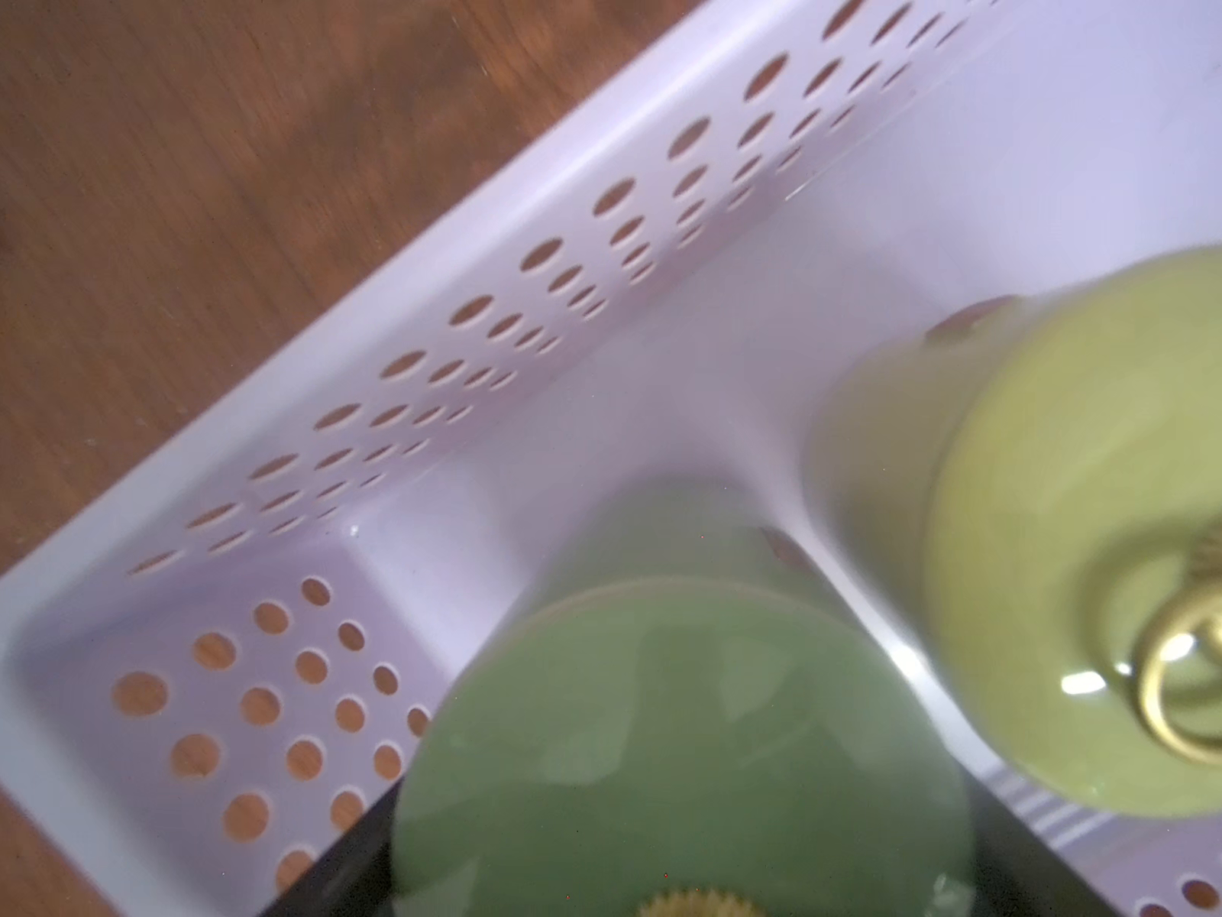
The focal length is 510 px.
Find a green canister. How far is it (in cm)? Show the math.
Pixel: (1115, 475)
Edges: (1084, 283), (1220, 809)
Apparent span = sqrt((1220 - 1084)**2 + (809 - 283)**2) = 543 px
True span ~ 7.8 cm
Depth = focal length * true span / apparent span = 510 * 7.8 / 543 = 7.3 cm
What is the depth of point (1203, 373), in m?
0.070
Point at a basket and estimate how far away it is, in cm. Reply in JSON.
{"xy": [835, 170], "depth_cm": 14.8}
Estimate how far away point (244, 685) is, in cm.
11.9
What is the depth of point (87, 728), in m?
0.093
